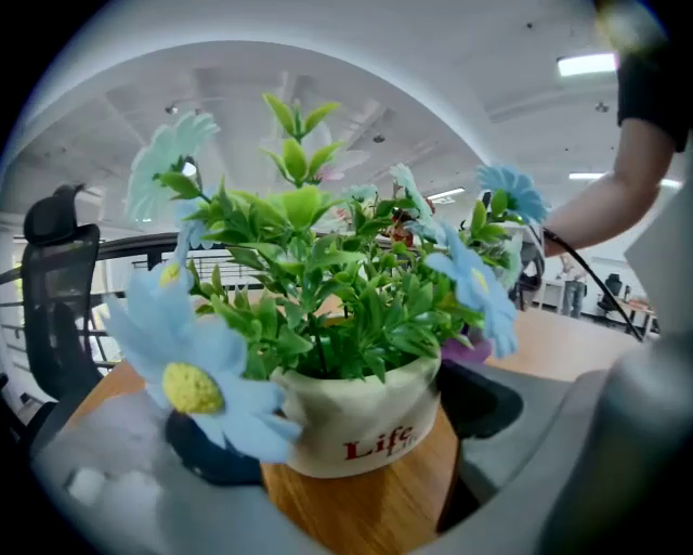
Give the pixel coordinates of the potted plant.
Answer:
(324, 315)

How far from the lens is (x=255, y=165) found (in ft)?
11.848
